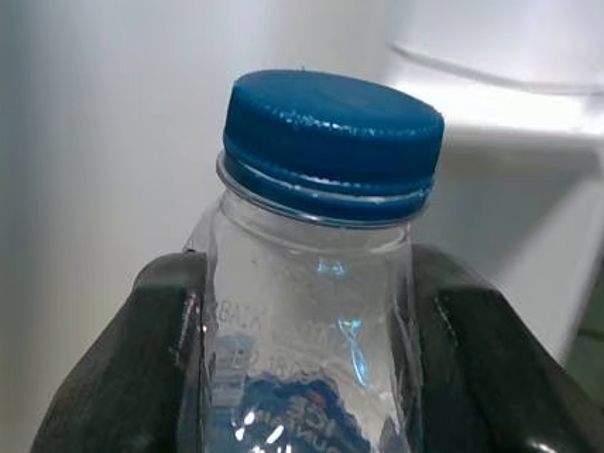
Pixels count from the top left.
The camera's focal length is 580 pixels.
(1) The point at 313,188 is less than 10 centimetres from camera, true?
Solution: yes
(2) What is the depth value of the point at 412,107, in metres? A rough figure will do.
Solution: approx. 0.08 metres
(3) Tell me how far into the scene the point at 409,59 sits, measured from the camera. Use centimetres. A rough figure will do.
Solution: approx. 23 centimetres
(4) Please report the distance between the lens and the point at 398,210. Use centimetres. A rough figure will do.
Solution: approx. 7 centimetres
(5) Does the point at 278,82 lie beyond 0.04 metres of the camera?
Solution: yes
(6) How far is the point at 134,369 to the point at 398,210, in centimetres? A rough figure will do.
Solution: approx. 4 centimetres
